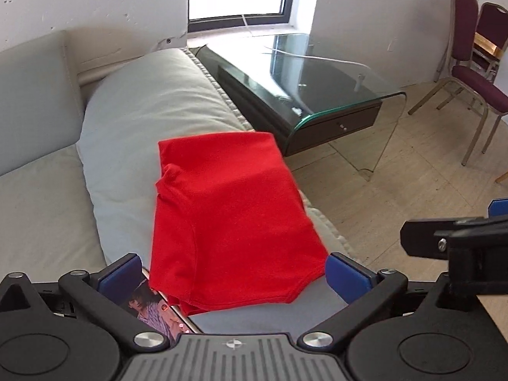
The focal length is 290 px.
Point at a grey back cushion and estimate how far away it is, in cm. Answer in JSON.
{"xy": [13, 108], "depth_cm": 48.2}
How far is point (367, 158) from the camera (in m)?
1.080
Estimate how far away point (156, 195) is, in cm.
42.5
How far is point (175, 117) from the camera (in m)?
0.503
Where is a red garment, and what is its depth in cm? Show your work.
Pixel: (237, 239)
Edges: (154, 229), (304, 211)
Span in pixels = √((304 - 154)² + (229 - 211)²) = 151 px
Actual span ≈ 19.7 cm
Distance = focal length · actual span / span in pixels = 290 · 19.7 / 151 = 37.8 cm
